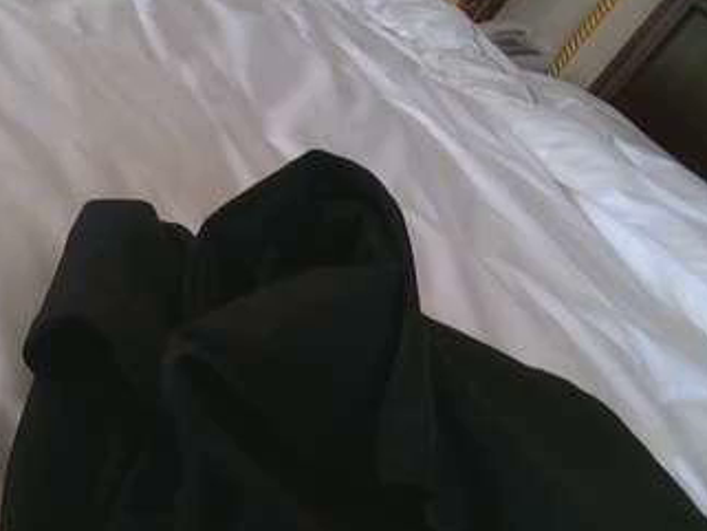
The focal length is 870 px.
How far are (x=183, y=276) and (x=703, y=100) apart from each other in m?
2.215

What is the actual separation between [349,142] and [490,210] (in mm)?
190

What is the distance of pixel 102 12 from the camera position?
53.7cm

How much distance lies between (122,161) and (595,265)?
1.839ft

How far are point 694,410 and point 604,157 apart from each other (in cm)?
51.9

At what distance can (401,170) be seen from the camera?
2.241 feet

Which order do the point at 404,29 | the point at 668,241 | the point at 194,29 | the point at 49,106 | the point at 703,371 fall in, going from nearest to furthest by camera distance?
the point at 49,106 < the point at 194,29 < the point at 703,371 < the point at 668,241 < the point at 404,29

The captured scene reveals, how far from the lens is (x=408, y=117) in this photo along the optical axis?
89.3cm

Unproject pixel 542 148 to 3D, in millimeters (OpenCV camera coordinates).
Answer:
(232, -142, 1156)

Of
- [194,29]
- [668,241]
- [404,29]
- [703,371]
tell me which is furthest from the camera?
[404,29]

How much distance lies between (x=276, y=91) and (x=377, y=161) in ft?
0.295

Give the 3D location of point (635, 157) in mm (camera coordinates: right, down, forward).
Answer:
(374, -141, 1261)

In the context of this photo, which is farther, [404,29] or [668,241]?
[404,29]

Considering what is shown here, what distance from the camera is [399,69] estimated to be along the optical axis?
108.5 cm

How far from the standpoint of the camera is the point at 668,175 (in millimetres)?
1240

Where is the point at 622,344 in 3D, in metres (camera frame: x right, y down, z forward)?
(0.195, 0.060, 0.669)

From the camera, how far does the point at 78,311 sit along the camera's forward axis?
22.3cm

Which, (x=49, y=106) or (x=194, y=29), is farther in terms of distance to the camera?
(x=194, y=29)

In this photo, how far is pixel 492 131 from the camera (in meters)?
1.073

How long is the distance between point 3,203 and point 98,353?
84mm

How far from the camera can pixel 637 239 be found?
990mm

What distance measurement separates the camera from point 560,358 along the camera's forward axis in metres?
0.554
